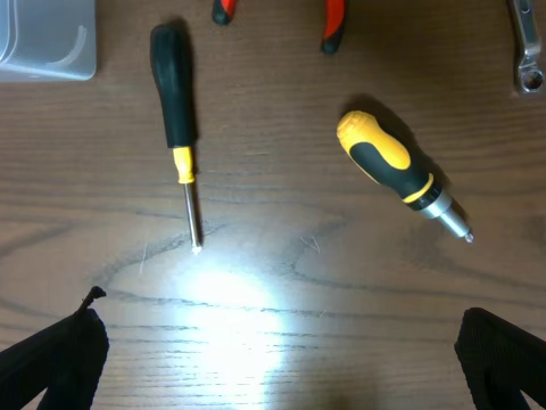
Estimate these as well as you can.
Prompt: Next, the distance between the spot at pixel (x=513, y=254) and the spot at pixel (x=312, y=271). In cm, please.
Response: Somewhere around 14.0 cm.

Prompt: Next, the distance between the spot at pixel (x=64, y=391) and the spot at pixel (x=48, y=91). In cm, please.
Response: Somewhere around 23.5 cm.

Prompt: Next, the distance between the spot at pixel (x=399, y=39) and the spot at pixel (x=388, y=283). In cm, please.
Response: Somewhere around 16.4 cm.

Prompt: Depth of the spot at pixel (x=312, y=271) minus depth of the spot at pixel (x=382, y=156) (cm)?
Response: It's 4.6 cm deeper.

Prompt: what is distance of the spot at pixel (x=64, y=391) to the camera
In cm, please.
Response: Its depth is about 8.2 cm.

